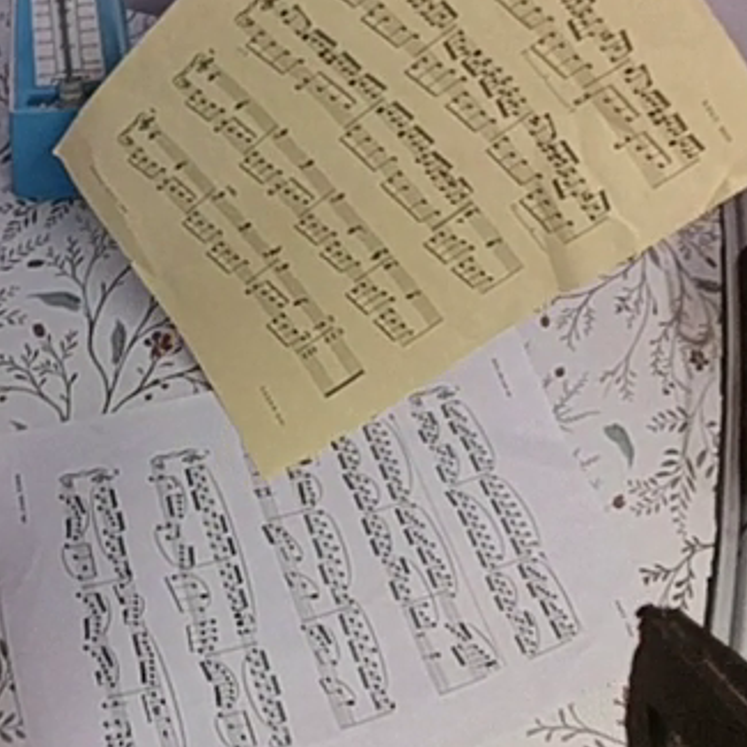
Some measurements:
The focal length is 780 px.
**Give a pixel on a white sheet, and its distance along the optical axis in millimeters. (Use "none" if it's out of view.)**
column 281, row 578, 340mm

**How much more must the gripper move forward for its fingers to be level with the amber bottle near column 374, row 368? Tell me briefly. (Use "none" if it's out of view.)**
none

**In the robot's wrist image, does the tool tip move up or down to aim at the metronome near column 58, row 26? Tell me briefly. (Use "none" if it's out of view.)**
Head up to aim at the metronome near column 58, row 26.

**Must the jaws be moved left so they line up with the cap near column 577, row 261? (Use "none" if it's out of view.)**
none

